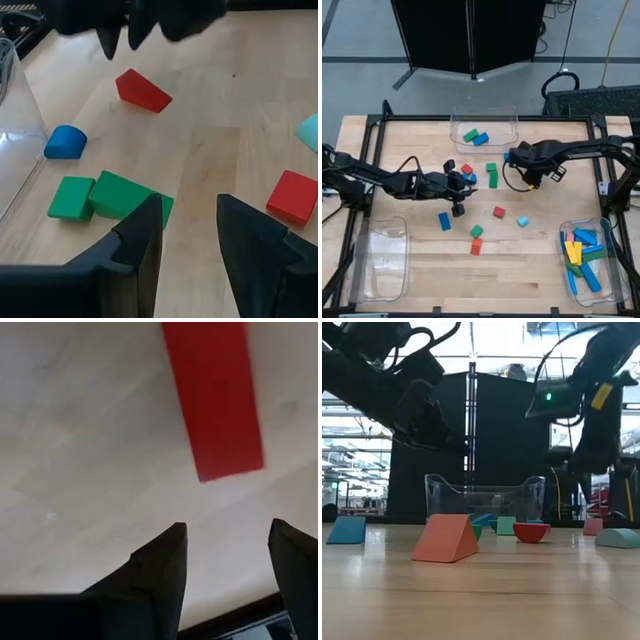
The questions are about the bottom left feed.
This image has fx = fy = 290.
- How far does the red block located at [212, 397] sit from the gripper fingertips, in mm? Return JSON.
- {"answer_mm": 50}
